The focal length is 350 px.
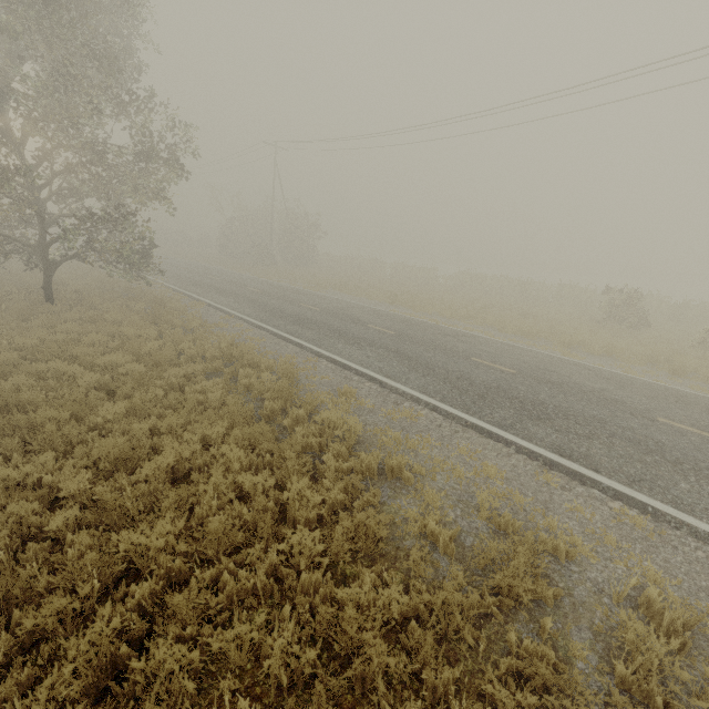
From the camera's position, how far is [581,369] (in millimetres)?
11750

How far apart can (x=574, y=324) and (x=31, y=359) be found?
22724 millimetres

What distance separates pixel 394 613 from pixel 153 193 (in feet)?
55.0

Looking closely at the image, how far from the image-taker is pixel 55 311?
1450 centimetres

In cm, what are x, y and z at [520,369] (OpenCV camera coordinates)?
(522, 47, 1118)

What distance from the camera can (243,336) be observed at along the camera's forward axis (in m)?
13.6

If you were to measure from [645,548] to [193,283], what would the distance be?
24.7m

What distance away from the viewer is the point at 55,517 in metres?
4.58

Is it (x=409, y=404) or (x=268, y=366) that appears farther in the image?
(x=268, y=366)

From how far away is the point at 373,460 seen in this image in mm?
6242

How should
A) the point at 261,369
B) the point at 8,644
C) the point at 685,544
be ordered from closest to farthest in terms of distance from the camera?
the point at 8,644 < the point at 685,544 < the point at 261,369

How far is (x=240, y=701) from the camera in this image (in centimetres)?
327

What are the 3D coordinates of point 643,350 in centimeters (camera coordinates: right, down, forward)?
(1127, -15, 1384)

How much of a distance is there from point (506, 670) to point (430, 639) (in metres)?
0.90

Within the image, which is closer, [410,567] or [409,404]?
[410,567]

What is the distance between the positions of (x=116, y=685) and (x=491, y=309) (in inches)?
865

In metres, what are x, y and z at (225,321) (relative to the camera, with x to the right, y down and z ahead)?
(-5.64, -1.43, 15.49)

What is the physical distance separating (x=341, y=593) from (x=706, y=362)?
645 inches

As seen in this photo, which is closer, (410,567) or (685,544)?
(410,567)

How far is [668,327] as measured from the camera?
18.6 metres

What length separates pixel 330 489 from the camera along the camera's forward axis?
5797mm

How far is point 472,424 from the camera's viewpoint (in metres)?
7.97

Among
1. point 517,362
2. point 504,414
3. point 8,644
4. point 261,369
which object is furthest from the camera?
point 517,362
